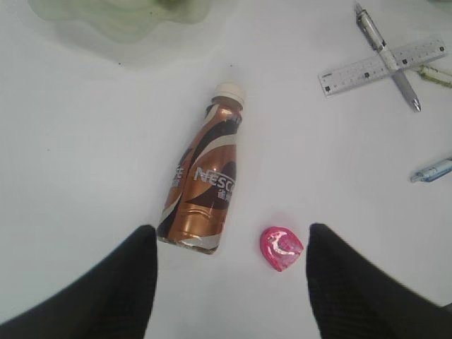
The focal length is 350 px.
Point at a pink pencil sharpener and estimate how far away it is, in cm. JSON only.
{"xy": [281, 248], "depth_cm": 34.6}
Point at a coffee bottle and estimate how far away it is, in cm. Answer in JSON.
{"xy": [205, 191], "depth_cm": 29.9}
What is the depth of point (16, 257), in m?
0.317
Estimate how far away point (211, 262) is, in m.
0.346
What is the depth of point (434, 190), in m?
0.402
